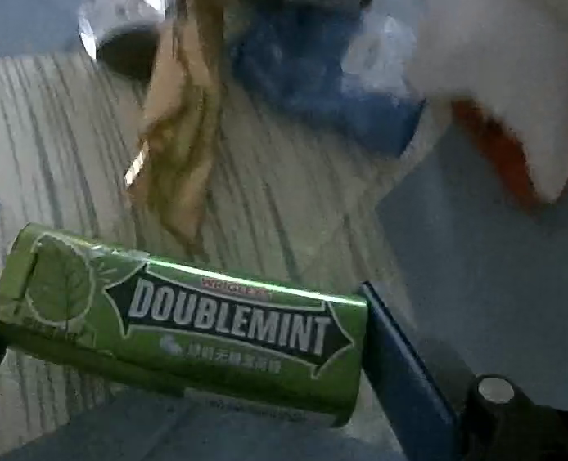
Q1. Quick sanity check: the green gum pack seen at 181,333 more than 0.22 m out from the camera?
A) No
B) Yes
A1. A)

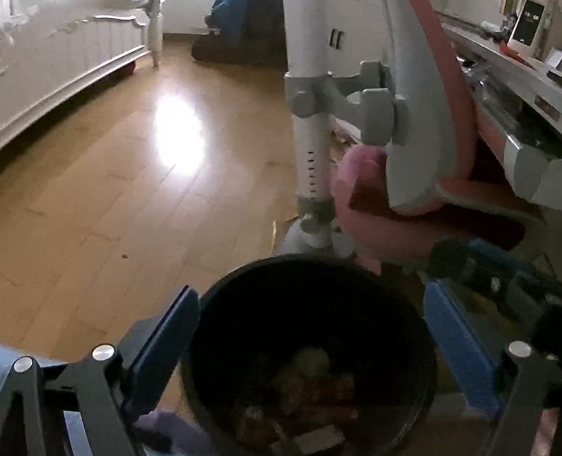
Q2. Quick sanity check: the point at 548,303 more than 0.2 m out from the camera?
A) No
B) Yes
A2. A)

